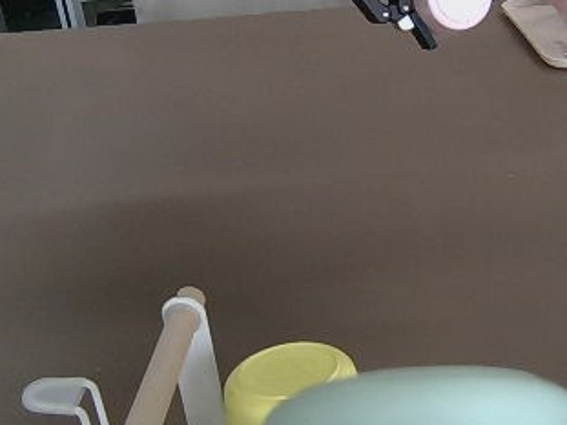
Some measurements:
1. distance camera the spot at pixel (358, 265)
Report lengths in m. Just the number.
0.723
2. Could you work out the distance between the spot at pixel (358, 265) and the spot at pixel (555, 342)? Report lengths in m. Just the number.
0.187
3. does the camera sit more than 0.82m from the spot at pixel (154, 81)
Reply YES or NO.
YES
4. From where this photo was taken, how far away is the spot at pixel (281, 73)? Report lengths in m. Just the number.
1.172
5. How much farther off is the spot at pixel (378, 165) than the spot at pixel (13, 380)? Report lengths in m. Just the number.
0.246
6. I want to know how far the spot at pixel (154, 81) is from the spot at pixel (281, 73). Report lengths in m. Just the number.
0.178
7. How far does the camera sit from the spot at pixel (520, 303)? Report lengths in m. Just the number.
0.647
